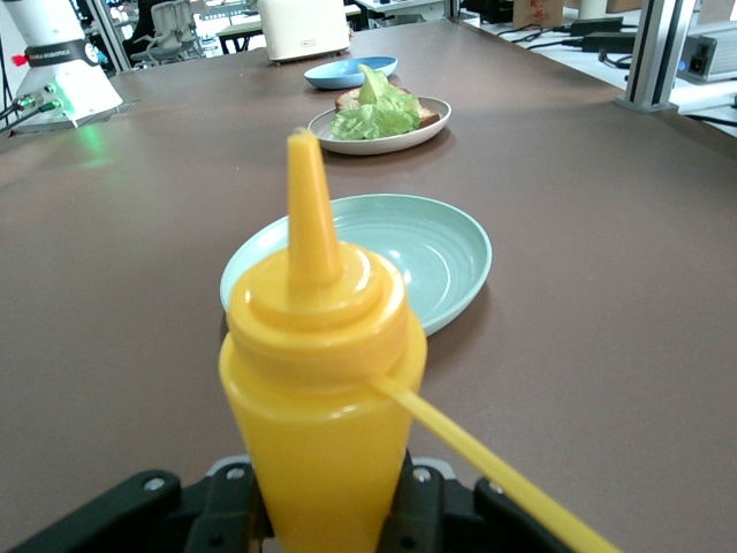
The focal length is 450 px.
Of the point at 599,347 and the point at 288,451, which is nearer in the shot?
the point at 288,451

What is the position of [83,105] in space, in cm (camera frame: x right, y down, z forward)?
(-60.6, -36.4, 92.8)

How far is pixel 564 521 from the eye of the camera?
97 mm

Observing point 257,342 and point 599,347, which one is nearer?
point 257,342

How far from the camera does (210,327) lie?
327mm

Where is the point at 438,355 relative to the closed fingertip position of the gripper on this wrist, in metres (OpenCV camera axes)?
(0.052, -0.012, 0.111)

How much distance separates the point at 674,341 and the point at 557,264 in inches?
3.79

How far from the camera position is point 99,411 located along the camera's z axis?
27.3cm

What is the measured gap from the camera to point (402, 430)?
0.090 meters

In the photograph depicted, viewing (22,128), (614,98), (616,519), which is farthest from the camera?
(22,128)

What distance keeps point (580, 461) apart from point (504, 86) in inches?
27.16

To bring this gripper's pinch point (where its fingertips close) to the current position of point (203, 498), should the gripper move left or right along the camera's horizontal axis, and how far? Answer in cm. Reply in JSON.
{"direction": "left", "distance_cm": 3.0}

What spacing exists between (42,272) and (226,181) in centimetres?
22.4

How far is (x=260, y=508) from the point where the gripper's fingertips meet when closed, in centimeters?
5.3

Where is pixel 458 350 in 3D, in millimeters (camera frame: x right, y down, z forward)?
(54, 45, 275)

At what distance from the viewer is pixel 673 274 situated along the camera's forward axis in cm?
30.7

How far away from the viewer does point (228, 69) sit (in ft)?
4.192

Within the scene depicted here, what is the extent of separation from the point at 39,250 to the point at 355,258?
527mm

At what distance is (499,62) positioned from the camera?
907 millimetres

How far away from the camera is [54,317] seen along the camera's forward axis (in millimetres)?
365

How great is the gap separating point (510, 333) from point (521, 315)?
0.065 ft

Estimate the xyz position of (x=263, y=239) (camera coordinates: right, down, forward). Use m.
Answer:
(-0.091, -0.033, 0.377)

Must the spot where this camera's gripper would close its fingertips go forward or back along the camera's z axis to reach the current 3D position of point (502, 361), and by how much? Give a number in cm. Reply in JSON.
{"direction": "forward", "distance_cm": 10.1}

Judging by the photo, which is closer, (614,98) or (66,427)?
(66,427)

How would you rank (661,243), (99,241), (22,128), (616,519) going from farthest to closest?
(22,128), (99,241), (661,243), (616,519)

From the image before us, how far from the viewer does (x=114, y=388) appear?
0.944ft

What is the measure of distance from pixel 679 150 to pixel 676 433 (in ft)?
1.229
